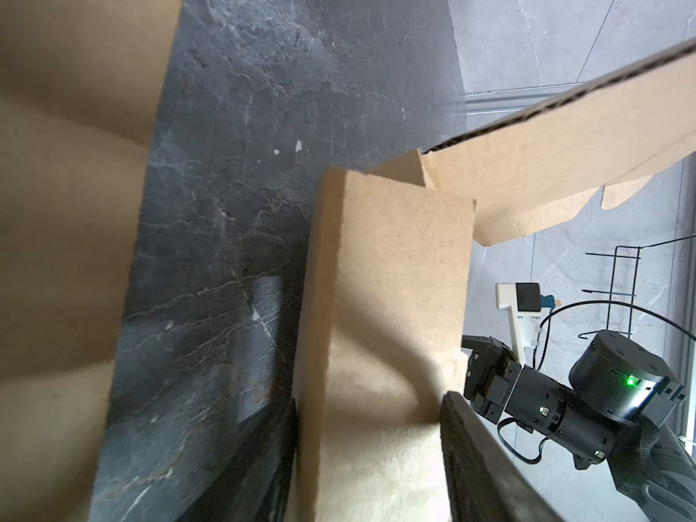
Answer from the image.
How far should the hand move laterally to line up with the cardboard at <380, 361>?
Answer: Right by 4mm
In the wrist image, what vertical offset does the cardboard at <380, 361> have from the end effector's pointing axis?
A) up by 23mm B) down by 23mm
Answer: A
